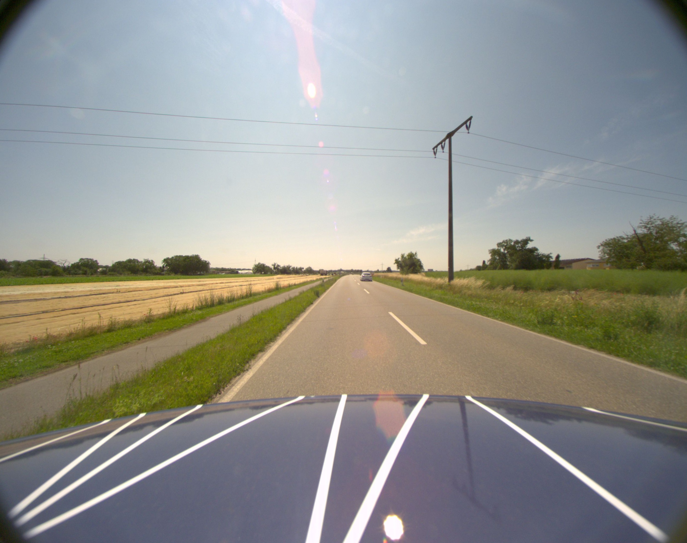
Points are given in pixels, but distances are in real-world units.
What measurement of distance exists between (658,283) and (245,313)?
27058mm

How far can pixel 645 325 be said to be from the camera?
5694mm

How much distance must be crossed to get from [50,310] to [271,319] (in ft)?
58.3

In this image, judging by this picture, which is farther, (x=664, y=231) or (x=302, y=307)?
(x=664, y=231)

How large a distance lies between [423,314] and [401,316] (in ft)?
3.35

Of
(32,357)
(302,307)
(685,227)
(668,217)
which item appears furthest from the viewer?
(668,217)

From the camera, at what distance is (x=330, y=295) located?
1687cm

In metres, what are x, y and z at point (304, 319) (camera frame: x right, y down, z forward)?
(-1.47, 1.62, 8.72)

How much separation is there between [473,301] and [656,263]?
3816 cm

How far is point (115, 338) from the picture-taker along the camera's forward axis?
298 inches

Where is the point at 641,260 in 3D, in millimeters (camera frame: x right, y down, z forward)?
(43429, -2052, 35351)

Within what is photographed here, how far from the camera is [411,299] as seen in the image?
47.4 feet

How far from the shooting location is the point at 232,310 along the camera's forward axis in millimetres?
13462

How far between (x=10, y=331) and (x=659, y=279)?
36305 millimetres

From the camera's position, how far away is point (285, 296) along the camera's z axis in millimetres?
21549

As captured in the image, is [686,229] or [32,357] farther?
[686,229]

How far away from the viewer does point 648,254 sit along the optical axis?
3412 centimetres

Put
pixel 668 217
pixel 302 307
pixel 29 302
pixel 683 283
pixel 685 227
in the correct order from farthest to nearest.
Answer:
1. pixel 668 217
2. pixel 685 227
3. pixel 29 302
4. pixel 683 283
5. pixel 302 307

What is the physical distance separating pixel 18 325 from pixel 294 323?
14.4 metres

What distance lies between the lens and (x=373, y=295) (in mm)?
16571

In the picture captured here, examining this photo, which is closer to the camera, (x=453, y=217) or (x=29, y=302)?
(x=453, y=217)

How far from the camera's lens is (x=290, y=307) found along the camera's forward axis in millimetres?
10685

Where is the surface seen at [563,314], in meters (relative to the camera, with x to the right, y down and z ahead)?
(6.05, 1.11, 6.67)
